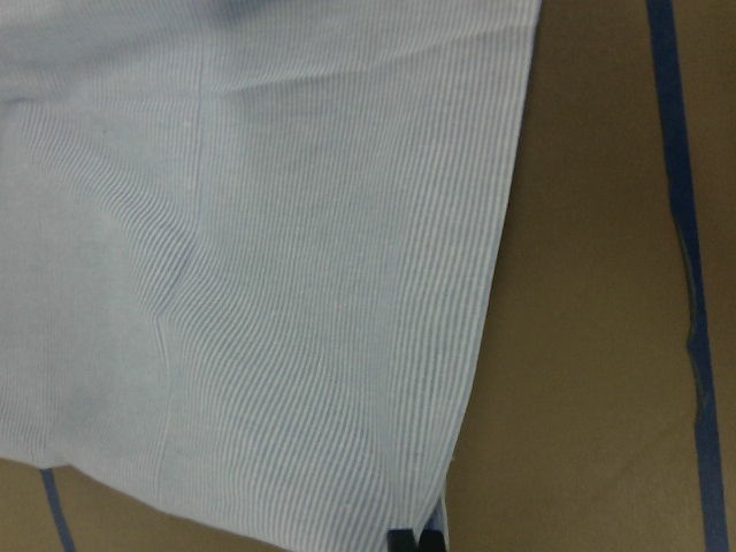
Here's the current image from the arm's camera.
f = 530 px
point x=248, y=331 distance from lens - 24.2 cm
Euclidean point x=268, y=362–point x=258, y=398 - 1.6 cm
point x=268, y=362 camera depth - 23.4 cm
